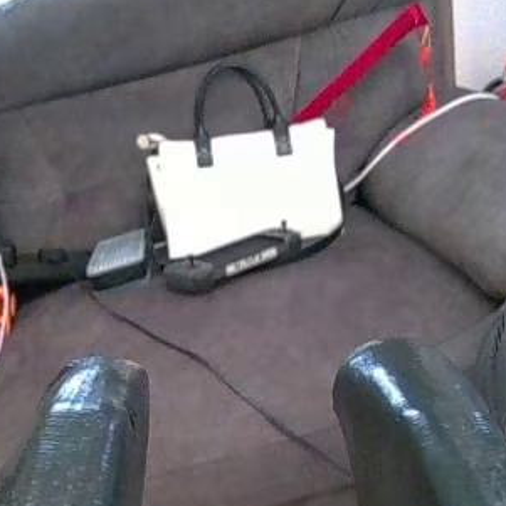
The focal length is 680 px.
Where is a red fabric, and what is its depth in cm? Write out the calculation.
Pixel: (412, 19)
Endpoints: (307, 120), (423, 10)
Apparent size = sqrt((423 - 307)**2 + (120 - 10)**2) = 160 px
Actual size ~ 25.8 cm
Depth = focal length * actual size / apparent size = 680 * 25.8 / 160 = 109.7 cm
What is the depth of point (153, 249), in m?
1.073
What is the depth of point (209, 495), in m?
0.864
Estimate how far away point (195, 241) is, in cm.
105.6
